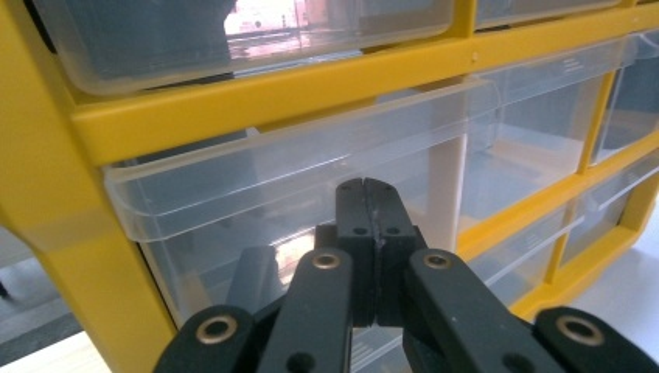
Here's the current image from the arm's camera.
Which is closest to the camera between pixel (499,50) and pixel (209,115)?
pixel (209,115)
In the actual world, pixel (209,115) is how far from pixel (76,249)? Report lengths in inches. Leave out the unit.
1.6
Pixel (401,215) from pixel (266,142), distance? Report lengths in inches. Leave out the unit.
1.6
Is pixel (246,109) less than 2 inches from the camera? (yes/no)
No.
